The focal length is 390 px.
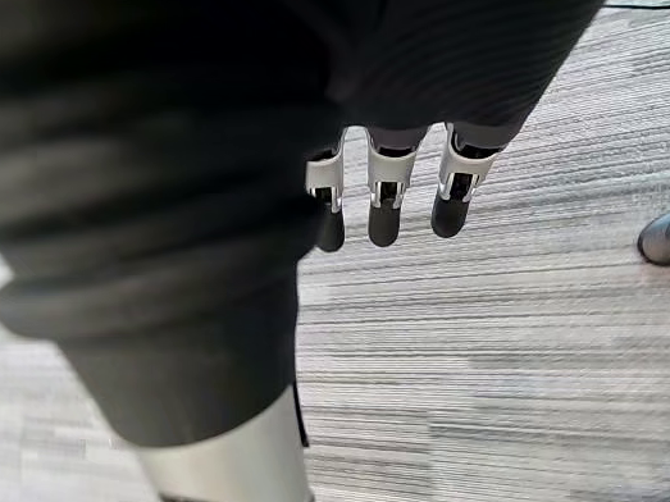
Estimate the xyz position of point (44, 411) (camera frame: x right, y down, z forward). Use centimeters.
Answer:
(-67.9, 37.8, 92.2)

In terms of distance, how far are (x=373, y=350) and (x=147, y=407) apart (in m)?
0.555

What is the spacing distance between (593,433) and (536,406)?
71 millimetres

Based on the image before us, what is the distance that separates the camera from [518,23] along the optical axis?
6.6 centimetres

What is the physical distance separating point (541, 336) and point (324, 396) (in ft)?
1.114

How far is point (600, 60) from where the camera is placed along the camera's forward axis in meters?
0.521

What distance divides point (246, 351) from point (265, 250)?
1.9 centimetres

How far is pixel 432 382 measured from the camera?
552 mm

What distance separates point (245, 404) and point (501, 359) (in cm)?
52.4

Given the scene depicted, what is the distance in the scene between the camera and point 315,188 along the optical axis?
0.482 feet

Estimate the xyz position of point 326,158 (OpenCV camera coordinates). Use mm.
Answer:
(-3, -31, 134)

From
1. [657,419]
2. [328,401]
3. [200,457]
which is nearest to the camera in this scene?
[200,457]

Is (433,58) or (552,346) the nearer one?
(433,58)

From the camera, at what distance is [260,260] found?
0.063 m

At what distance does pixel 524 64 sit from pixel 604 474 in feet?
1.881

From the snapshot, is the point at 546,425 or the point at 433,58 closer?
the point at 433,58

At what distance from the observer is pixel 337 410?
1.998ft

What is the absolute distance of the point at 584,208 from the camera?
0.500m

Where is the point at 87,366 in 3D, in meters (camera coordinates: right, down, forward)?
(-0.039, 0.018, 0.063)

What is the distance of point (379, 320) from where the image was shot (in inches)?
23.56

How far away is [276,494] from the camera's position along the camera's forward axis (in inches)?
3.11

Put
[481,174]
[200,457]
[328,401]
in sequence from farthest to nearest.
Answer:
[328,401], [481,174], [200,457]

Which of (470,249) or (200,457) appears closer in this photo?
(200,457)
